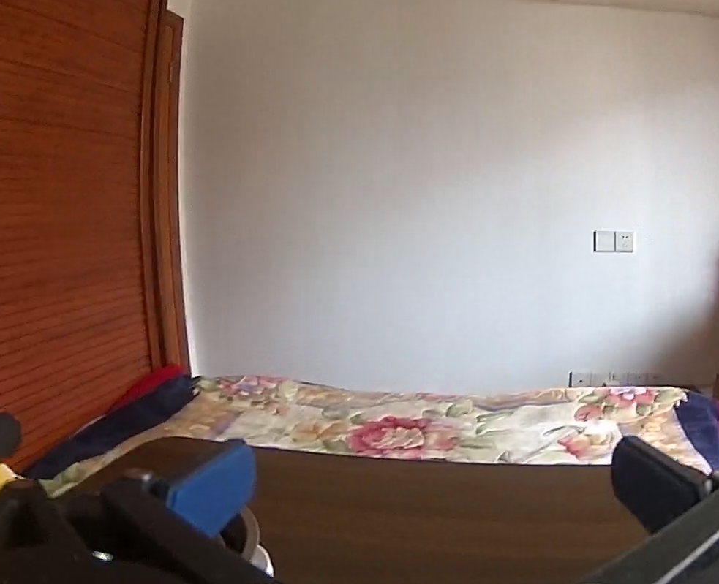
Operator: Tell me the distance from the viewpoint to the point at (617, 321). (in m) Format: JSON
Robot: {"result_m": 2.07}
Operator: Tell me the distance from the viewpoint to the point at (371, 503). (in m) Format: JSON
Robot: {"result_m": 0.50}
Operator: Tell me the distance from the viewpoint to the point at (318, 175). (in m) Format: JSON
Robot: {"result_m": 2.34}
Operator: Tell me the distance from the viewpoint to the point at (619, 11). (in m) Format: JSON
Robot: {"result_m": 1.90}
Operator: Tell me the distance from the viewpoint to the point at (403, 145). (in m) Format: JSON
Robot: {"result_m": 2.23}
